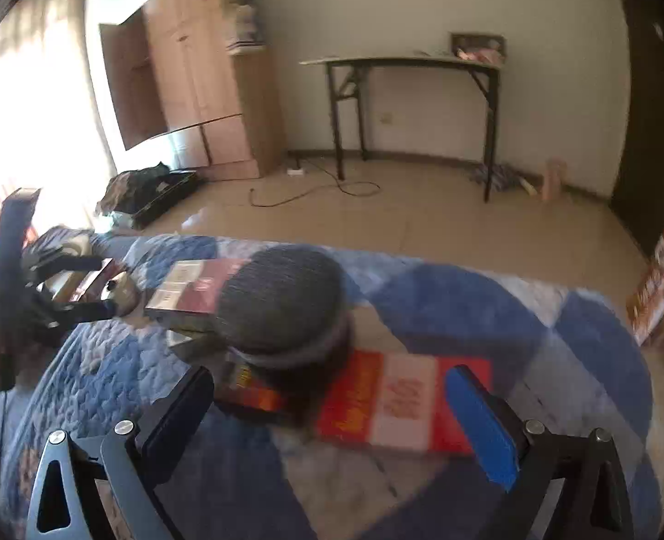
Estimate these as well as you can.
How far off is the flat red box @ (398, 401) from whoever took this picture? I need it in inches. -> Approx. 5.8 in.
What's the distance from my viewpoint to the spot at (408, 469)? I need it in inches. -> Approx. 5.3 in.
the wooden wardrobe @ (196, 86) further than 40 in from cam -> Yes.
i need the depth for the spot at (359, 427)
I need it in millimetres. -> Approx. 138 mm.
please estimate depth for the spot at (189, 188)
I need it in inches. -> Approx. 69.5 in.
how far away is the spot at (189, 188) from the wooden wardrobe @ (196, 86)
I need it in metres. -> Approx. 0.720 m.
